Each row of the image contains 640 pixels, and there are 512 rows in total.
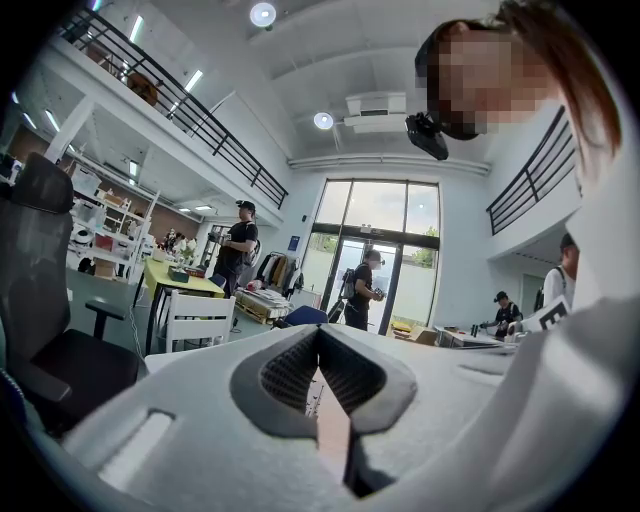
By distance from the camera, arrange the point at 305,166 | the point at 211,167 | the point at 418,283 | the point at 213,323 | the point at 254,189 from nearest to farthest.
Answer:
1. the point at 213,323
2. the point at 211,167
3. the point at 418,283
4. the point at 254,189
5. the point at 305,166

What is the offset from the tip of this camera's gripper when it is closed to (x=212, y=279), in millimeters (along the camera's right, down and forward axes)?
(-1262, 267, 1429)

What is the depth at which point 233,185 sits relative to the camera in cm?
299.0

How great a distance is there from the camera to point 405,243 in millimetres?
3423

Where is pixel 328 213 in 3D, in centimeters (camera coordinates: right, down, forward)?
(27.3, -118.9, 452.8)

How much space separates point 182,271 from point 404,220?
435.9 cm

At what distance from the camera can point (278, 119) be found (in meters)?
3.72

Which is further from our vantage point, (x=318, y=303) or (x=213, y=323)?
(x=318, y=303)

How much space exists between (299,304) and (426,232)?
143.76 inches

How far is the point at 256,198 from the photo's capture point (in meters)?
3.60

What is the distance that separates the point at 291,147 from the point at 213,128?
2.80m

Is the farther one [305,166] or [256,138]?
[305,166]

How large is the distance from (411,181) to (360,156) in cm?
166.0

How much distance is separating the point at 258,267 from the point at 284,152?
393.3cm

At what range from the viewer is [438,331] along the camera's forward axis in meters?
2.11

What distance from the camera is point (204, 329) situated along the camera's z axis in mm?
643

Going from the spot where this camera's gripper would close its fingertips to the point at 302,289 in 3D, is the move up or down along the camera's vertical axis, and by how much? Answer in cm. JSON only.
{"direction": "down", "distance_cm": 87.5}

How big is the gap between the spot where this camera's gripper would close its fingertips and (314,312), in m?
1.40

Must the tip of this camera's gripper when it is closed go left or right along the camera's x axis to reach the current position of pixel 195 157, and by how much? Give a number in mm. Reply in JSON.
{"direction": "left", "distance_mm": 2355}

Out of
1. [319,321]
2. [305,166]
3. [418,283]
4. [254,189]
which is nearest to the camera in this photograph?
[319,321]

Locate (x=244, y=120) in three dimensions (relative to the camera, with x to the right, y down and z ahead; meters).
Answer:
(-1.995, -3.512, 2.999)

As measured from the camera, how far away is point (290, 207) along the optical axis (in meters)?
4.74

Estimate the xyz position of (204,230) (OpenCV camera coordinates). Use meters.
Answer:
(-5.388, -1.018, 6.040)

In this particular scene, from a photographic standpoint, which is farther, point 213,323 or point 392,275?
point 392,275

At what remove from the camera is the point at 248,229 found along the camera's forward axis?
1.74m

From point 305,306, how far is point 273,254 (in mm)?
2906

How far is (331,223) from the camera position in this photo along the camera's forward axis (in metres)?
4.35
